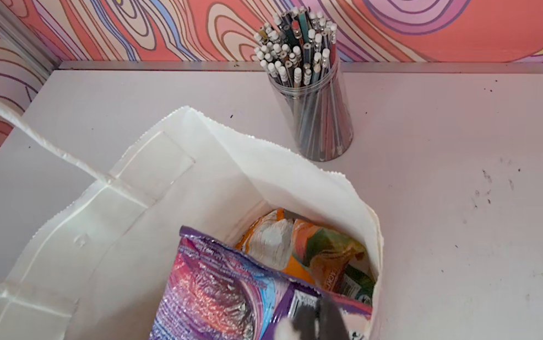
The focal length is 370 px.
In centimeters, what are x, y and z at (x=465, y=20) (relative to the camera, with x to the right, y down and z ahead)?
(27.1, -19.6, 46.9)

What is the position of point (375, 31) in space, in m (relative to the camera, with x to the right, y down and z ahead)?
(0.160, -0.198, 0.529)

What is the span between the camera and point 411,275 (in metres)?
0.41

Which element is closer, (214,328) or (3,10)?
(214,328)

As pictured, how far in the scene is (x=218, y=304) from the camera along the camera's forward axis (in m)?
0.24

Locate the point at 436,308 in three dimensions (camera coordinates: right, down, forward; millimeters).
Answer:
(174, 132, 393)

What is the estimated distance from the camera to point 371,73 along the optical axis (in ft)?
1.81

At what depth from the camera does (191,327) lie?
236 mm

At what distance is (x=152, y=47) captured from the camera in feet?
2.34

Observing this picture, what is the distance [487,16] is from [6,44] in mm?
870

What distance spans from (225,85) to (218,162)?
37.2 cm

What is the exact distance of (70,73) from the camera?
776mm

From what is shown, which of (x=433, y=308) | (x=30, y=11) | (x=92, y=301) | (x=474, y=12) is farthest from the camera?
(x=30, y=11)

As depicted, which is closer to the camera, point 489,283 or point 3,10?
point 489,283

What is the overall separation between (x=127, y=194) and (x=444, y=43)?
47.6cm

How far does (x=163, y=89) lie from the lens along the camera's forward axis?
2.205 feet

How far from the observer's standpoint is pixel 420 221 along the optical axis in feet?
1.43

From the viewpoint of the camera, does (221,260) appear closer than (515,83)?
Yes

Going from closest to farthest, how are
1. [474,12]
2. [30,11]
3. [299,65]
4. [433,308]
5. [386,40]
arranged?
[299,65]
[433,308]
[474,12]
[386,40]
[30,11]

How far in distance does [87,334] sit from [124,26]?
56.3 centimetres

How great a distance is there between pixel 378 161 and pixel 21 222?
541 mm

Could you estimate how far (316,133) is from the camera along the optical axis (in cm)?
46.8

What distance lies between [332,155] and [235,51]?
0.923 feet
